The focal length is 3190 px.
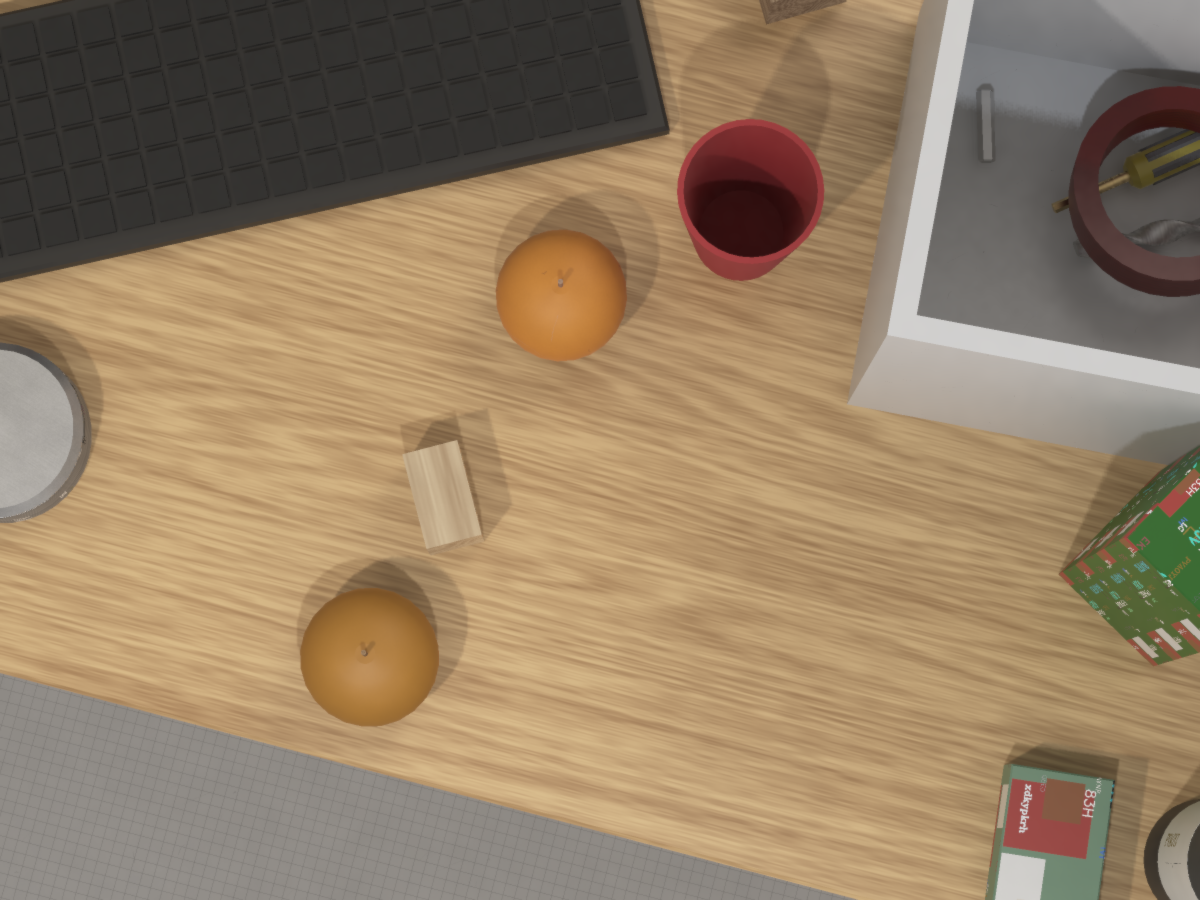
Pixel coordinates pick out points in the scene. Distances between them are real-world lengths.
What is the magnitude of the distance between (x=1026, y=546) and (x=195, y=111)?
0.46 meters

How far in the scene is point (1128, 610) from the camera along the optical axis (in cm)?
148.4

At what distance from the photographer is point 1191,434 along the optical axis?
4.771 ft

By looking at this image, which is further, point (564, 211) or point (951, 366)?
point (564, 211)

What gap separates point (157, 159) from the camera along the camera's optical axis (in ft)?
5.12

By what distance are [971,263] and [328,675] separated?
1.232ft

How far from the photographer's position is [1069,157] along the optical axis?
1577 millimetres

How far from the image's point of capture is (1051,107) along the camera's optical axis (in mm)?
1580

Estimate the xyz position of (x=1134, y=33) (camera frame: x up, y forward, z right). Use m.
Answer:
(0.197, 1.512, 0.253)

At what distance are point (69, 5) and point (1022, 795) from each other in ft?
1.98

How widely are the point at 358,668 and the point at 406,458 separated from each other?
0.11 meters

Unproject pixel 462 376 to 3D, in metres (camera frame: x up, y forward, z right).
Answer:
(0.036, 1.567, -0.068)

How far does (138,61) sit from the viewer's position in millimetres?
1568

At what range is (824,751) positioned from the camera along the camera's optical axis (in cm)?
154.5

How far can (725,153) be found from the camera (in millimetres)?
1510

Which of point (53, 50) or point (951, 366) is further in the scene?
point (53, 50)
